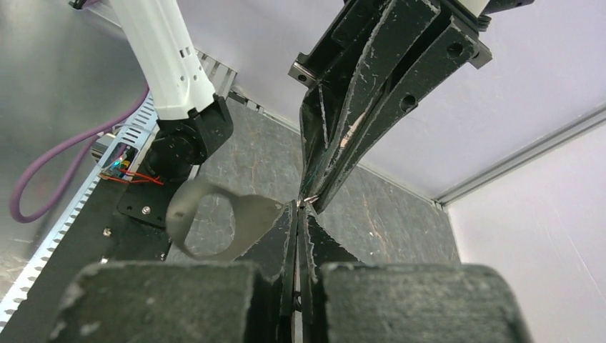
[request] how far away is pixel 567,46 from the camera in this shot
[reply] 592 millimeters
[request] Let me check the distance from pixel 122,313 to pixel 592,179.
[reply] 903 millimeters
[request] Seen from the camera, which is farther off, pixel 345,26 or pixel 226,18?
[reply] Pixel 226,18
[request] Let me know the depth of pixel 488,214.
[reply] 830 millimeters
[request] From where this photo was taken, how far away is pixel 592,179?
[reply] 661 millimeters
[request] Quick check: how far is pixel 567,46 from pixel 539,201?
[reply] 350 millimeters
